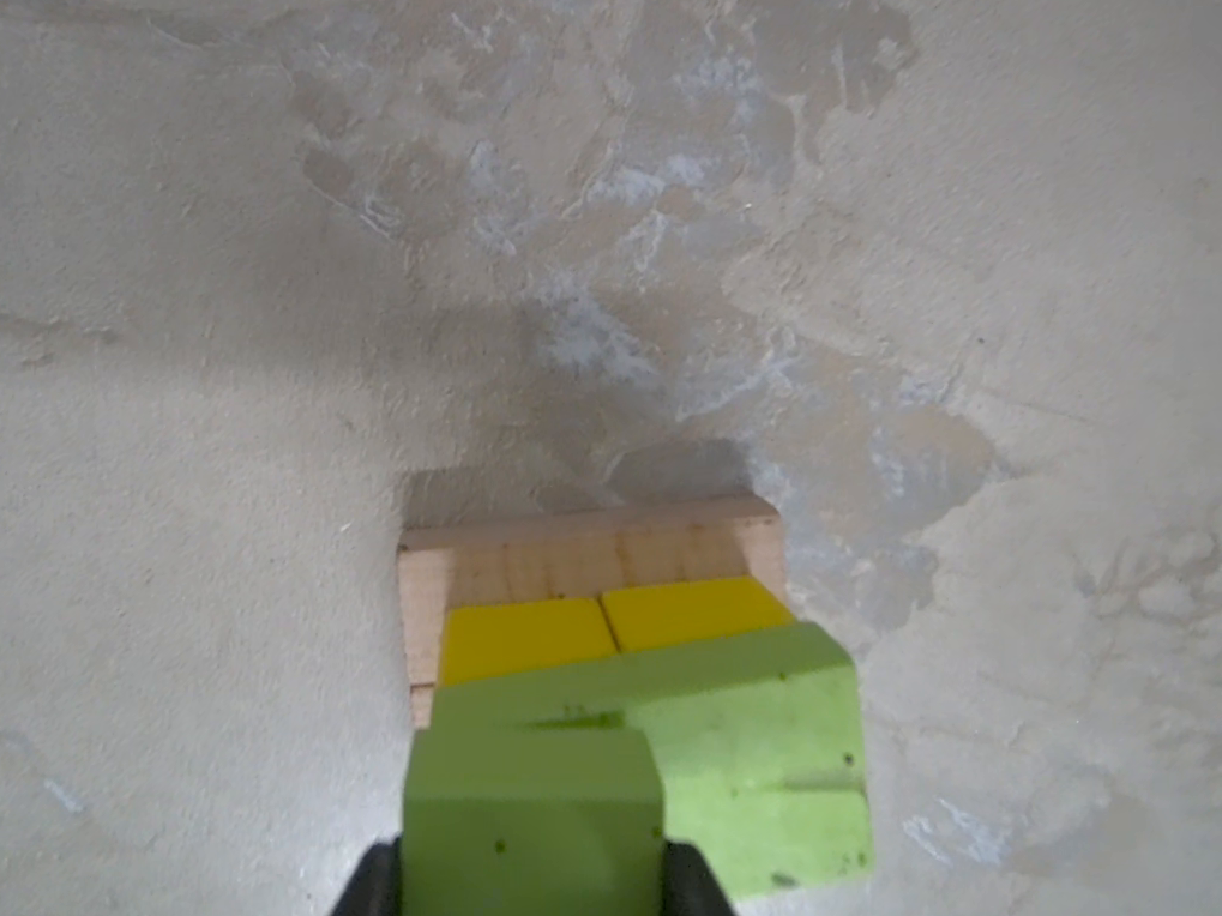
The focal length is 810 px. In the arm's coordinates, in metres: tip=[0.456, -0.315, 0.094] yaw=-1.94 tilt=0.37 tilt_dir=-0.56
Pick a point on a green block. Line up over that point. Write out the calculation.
Green block: pixel (535, 812)
Going straight down, the gripper lands at: (527, 821)
Gap right in the picture ≈ 0.001 m
Gap up in the picture ≈ 0.004 m
Picture right, in the arm's axes = (cos(yaw), sin(yaw)) = (cos(-1.94), sin(-1.94)) = (-0.361, -0.933)
Picture up, in the arm's axes = (-sin(yaw), cos(yaw)) = (0.933, -0.361)
Move = gap right × picture right + gap up × picture up = 0.001 × (-0.361, -0.933) + 0.004 × (0.933, -0.361) = (0.003, -0.002) m
New position = tip + move = (0.456, -0.315) + (0.003, -0.002) = (0.459, -0.317) m
Length of the move = √(0.003² + (-0.002)²) = 0.004 m
Lined up to begin with (within 0.02 m)? 0.004 < 0.02, so yes
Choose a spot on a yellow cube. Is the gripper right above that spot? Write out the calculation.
Yellow cube: pixel (687, 612)
Going straight down, the gripper lands at: (527, 821)
Gap right in the picture ≈ 0.032 m
Gap up in the picture ≈ 0.004 m
Picture right, in the arm's axes = (cos(yaw), sin(yaw)) = (cos(-1.94), sin(-1.94)) = (-0.361, -0.933)
Picture up, in the arm's axes = (-sin(yaw), cos(yaw)) = (0.933, -0.361)
Move = gap right × picture right + gap up × picture up = 0.032 × (-0.361, -0.933) + 0.004 × (0.933, -0.361) = (-0.008, -0.031) m
New position = tip + move = (0.456, -0.315) + (-0.008, -0.031) = (0.448, -0.346) m
Length of the move = √((-0.008)² + (-0.031)²) = 0.032 m
Lined up (within 0.02 m)? 0.032 ≥ 0.02, so no
